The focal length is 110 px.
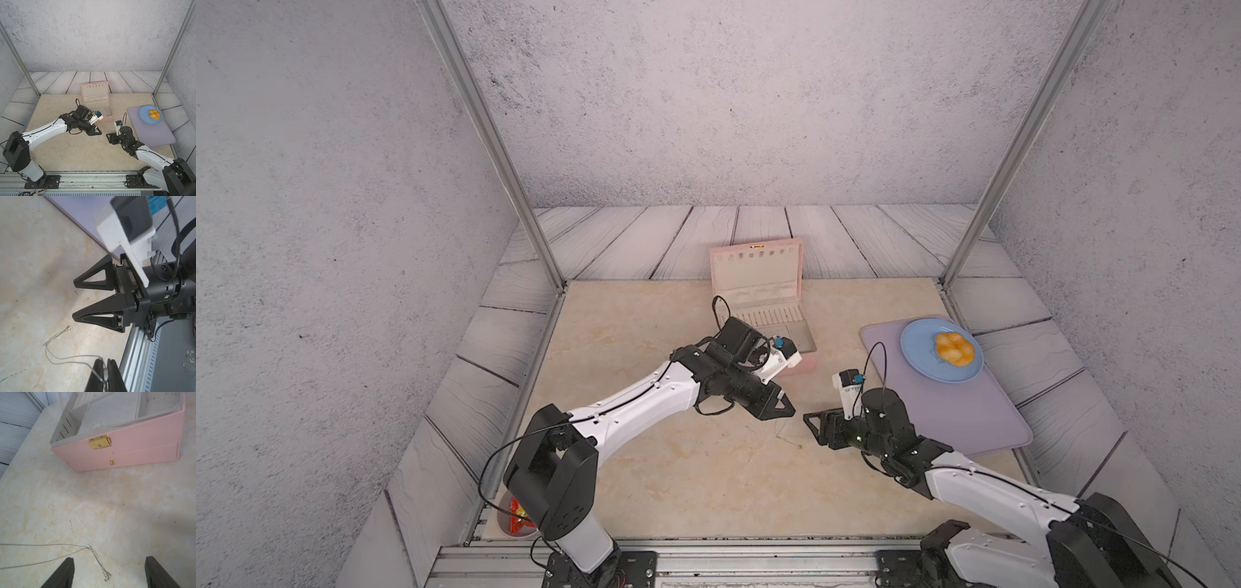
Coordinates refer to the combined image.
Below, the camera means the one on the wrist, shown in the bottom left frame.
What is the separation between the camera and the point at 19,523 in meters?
0.33

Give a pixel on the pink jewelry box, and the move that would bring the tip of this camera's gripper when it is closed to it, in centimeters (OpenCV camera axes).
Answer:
(123, 447), offset (3.1, -11.6, 8.0)

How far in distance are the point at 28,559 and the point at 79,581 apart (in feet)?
0.49

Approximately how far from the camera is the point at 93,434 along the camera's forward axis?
16.9cm

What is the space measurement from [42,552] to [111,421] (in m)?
0.27

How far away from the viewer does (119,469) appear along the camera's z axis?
8.54 inches

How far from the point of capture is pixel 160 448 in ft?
0.50

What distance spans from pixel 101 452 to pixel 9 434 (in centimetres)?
63.8

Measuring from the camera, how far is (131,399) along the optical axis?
165mm

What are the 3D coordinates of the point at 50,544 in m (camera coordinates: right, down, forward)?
(-0.097, 0.107, 0.235)

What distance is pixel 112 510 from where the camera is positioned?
19.1cm

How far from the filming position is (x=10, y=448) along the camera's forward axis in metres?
0.61

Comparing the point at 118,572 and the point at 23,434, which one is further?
the point at 23,434

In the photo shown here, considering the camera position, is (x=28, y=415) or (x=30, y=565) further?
(x=28, y=415)

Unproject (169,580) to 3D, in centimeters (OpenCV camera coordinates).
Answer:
(4.4, 5.2, 6.0)

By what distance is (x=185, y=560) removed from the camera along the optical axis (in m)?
0.12

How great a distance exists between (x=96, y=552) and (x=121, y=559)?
44mm

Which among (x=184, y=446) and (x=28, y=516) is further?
(x=28, y=516)
